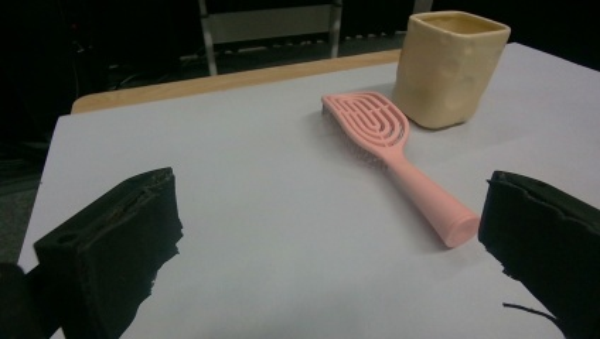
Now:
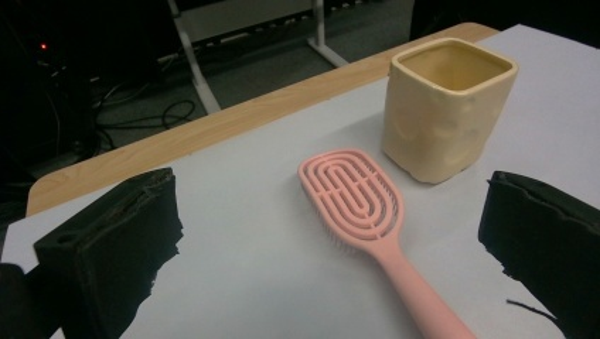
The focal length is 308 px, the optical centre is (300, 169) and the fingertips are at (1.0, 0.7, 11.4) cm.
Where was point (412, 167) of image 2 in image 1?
[417, 114]
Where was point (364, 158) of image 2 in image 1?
[378, 97]
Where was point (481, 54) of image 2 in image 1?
[481, 22]
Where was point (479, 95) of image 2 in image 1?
[478, 41]
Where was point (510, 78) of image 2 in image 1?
[503, 35]
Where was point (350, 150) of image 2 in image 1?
[366, 92]
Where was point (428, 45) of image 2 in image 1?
[441, 13]
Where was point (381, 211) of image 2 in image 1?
[390, 130]
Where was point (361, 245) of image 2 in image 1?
[372, 147]
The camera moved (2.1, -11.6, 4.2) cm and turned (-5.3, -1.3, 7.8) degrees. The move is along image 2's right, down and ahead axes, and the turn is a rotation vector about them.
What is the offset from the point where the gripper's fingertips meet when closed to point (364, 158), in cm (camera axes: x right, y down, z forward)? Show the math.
In image 1: (378, 97)
Lens distortion: small
With the camera's turn undone = (378, 97) rotated by (5.3, 1.3, -7.8) degrees = (375, 55)
Disparity in y = 55 - 158 = -103 px
Pixels from centre = 55 - 169 = -114 px
Depth = (focal length * move down - pixels from centre * move ahead) / disparity = (308 * (-11.6) - (-114) * 4.2) / (-103) = (-3572.8 - (-478.8)) / (-103) = -3094 / (-103) = 30.0 cm
Right of the camera = (x - centre x) * depth / focal length = (364 - 300) * 30.0 / 308 = 6.2 cm
Down from the camera = (y - centre y) * depth / focal length = (158 - 169) * 30.0 / 308 = -1.1 cm
Offset = (right, down, depth) - fingertips = (6.2, -1.1, 30.0) - (1.0, 0.7, 11.4) = (5.2, -1.8, 18.6) cm
Would the fingertips close on that exact spot? no
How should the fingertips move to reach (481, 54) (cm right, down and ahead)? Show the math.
In image 1: (481, 22)
Lens distortion: small
With the camera's turn undone = (481, 22) rotated by (5.3, 1.3, -7.8) degrees = (476, -43)
Disparity in y = -43 - 54 = -97 px
Pixels from centre = -43 - 169 = -212 px
Depth = (focal length * move down - pixels from centre * move ahead) / disparity = (308 * (-11.6) - (-212) * 4.2) / (-97) = (-3572.8 - (-890.4)) / (-97) = -2682.4 / (-97) = 27.7 cm
Right of the camera: about 16.5 cm
Down from the camera: about -10.5 cm
Offset = (right, down, depth) - fingertips = (16.5, -10.5, 27.7) - (1.0, 0.7, 11.4) = (15.5, -11.2, 16.3) cm
Would the fingertips close on that exact spot? no
